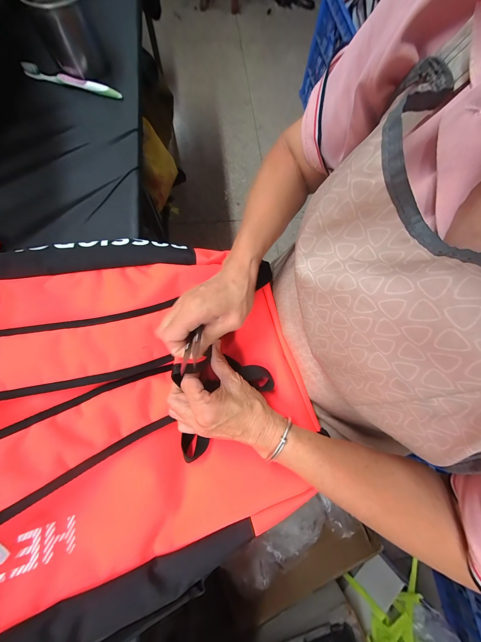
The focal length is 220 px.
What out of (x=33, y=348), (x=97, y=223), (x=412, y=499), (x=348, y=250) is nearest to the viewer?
(x=348, y=250)

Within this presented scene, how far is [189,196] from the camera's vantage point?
119.0cm

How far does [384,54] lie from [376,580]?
1.08 m

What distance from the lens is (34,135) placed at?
39.4cm

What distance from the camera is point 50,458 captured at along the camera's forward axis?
221mm

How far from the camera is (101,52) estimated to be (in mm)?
490

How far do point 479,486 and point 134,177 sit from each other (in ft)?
1.83

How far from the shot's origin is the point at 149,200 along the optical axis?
728mm

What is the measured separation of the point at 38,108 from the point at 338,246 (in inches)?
23.73

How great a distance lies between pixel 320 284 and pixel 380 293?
0.138 feet

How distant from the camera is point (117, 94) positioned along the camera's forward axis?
16.59 inches

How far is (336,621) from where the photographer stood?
0.49 m

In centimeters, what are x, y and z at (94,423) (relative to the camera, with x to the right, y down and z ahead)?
(-16.4, 11.4, 24.7)

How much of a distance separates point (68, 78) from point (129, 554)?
75.4cm

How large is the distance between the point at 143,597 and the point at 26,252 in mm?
424

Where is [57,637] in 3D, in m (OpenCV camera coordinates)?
(-0.162, 0.280, 0.195)

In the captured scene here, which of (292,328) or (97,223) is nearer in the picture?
(292,328)

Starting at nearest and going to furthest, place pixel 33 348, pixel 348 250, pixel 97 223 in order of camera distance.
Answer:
pixel 348 250, pixel 33 348, pixel 97 223

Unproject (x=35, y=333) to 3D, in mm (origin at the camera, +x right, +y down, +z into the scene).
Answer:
(-240, 14, 258)

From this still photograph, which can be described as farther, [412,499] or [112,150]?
[112,150]

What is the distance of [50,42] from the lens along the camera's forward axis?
40.2 centimetres

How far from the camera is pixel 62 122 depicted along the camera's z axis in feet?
1.31

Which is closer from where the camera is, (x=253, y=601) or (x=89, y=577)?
(x=89, y=577)
